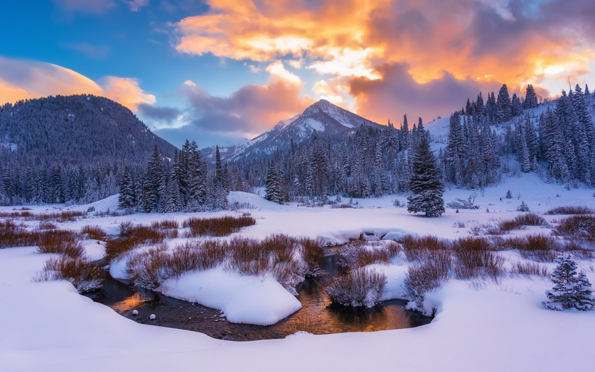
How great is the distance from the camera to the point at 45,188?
77625mm

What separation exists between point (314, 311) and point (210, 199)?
3488 cm

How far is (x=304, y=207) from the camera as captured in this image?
147 feet

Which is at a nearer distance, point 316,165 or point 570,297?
point 570,297

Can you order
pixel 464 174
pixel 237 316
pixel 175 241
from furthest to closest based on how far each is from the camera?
pixel 464 174 > pixel 175 241 > pixel 237 316

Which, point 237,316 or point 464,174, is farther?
point 464,174

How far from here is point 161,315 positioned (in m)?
7.47

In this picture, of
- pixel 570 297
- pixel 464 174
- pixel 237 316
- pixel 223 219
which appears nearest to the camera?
pixel 570 297

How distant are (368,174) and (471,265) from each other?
64.6 metres

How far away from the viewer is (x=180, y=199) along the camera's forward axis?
38.3 m

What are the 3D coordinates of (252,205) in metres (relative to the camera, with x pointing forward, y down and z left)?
(42.50, 3.52, 7.93)

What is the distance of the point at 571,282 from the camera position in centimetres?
514

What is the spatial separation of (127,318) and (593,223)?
2549 cm

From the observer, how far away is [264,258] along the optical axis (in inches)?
404

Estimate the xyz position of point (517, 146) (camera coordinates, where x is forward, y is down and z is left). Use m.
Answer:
(64.38, -10.61, -58.77)

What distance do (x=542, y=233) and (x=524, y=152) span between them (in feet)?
202

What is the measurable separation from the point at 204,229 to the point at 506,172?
72072mm

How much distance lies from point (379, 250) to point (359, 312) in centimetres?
509

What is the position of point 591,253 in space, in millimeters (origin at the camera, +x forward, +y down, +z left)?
(9938, 2773, -12094)

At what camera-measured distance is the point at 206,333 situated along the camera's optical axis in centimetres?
635

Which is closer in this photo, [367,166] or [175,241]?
[175,241]

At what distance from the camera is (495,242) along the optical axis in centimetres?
1277

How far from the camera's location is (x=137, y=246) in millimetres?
13539
